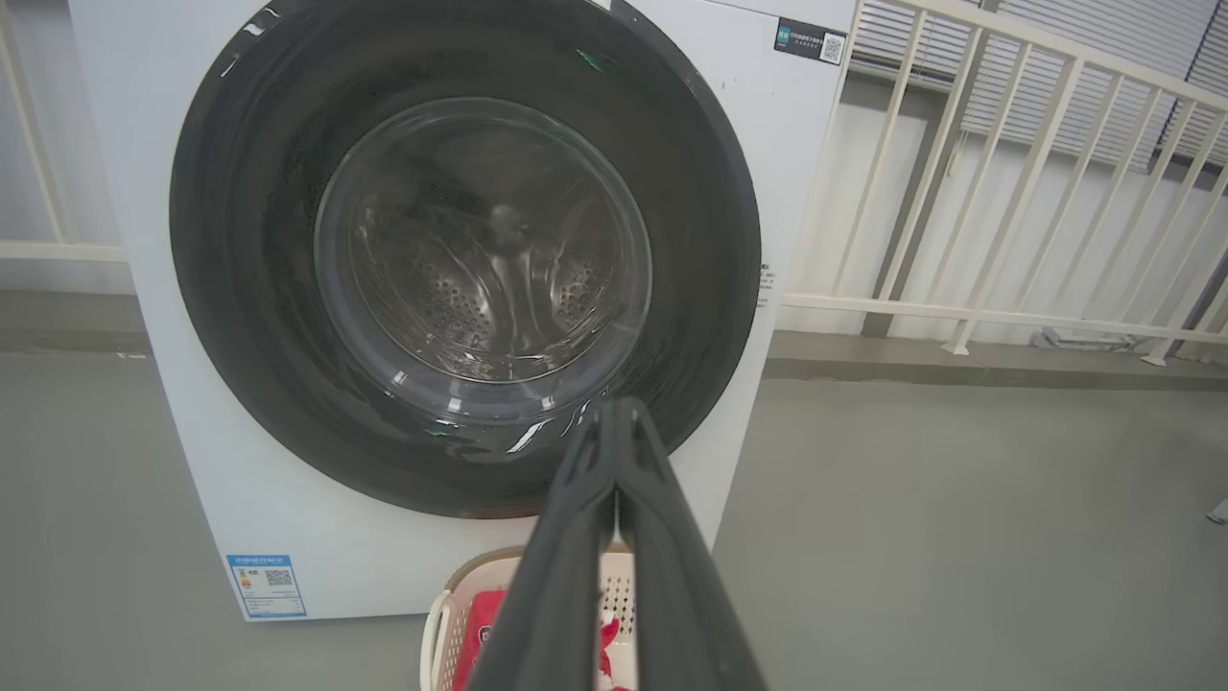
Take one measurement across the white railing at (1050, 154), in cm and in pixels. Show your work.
Actual span ≈ 88.2 cm
Endpoints: (1004, 323), (1081, 44)
Span in the image = √((1081 − 1004)² + (323 − 44)²) = 289 px
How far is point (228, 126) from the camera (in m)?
0.329
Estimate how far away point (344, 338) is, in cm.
44.7
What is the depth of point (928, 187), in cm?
149.3
